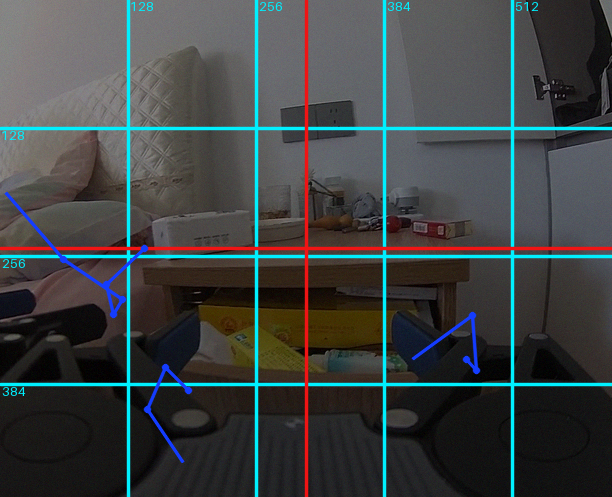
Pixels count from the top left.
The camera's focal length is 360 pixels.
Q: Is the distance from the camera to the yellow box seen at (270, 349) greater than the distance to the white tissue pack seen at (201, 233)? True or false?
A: false
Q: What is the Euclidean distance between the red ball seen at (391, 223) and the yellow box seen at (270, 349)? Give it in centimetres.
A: It's about 32.9 centimeters.
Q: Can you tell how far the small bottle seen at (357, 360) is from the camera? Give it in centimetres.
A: It's about 37.1 centimeters away.
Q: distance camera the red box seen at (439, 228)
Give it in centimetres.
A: 47.2 centimeters, roughly.
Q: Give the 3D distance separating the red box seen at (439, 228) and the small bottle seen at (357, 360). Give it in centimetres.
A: approx 22.2 centimeters
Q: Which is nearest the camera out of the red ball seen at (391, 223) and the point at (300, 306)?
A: The point at (300, 306) is closer to the camera.
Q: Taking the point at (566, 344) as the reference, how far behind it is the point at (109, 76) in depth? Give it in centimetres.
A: Around 17.1 centimeters, I think.
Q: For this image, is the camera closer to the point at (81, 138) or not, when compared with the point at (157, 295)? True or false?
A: false
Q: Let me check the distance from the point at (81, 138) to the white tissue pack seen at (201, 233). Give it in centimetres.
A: approx 57.5 centimeters
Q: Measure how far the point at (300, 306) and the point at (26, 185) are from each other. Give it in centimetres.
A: I'd say 63.5 centimeters.
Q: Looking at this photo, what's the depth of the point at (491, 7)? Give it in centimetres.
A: 62.0 centimeters or so.
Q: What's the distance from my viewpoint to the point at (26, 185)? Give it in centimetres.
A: 57.7 centimeters from the camera.
